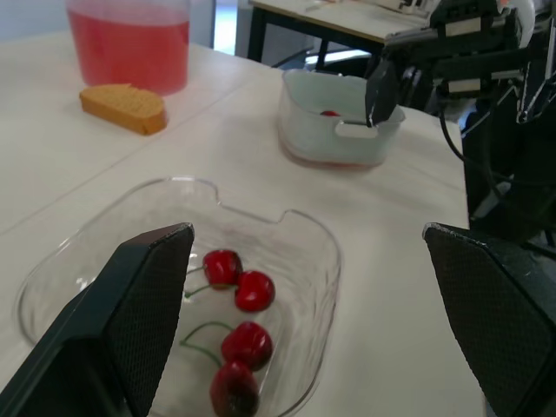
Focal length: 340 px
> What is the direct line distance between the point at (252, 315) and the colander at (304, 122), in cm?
approx 23.5 cm
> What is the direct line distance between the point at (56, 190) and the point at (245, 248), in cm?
approx 19.0 cm
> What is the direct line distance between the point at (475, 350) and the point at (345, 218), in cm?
approx 29.3 cm
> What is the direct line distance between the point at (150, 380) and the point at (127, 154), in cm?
approx 36.8 cm
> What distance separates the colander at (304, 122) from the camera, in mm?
396 mm, roughly.
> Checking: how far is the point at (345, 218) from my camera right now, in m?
I'd estimate 0.367 m.
